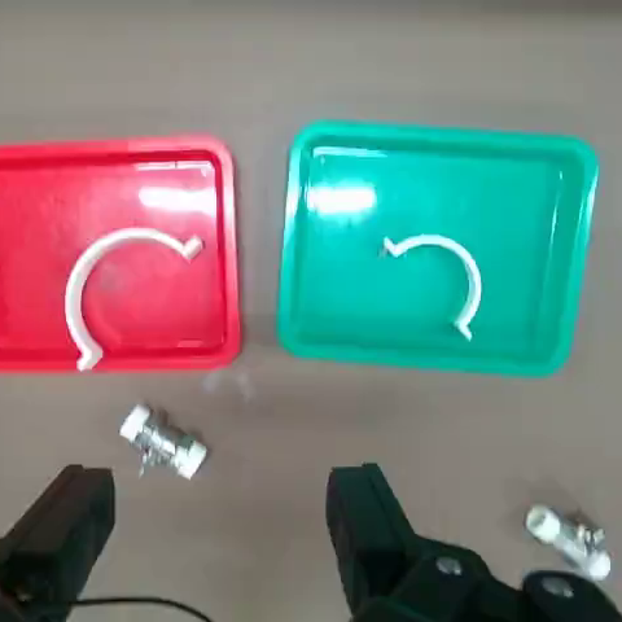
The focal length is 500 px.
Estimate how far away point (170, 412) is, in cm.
62.3
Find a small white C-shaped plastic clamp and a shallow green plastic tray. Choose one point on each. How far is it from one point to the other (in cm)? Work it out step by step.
Small white C-shaped plastic clamp: pixel (188, 249), depth ≈ 58.5 cm
Shallow green plastic tray: pixel (507, 195), depth ≈ 56.5 cm
Difference across the image ≈ 36.8 cm
Depth difference = 58.5 − 56.5 = 2.0 cm
Total distance = √(difference across the image² + depth difference²) = √(36.8² + 2.0²) = 36.9 cm
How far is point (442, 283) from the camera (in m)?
0.582
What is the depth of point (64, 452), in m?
0.637
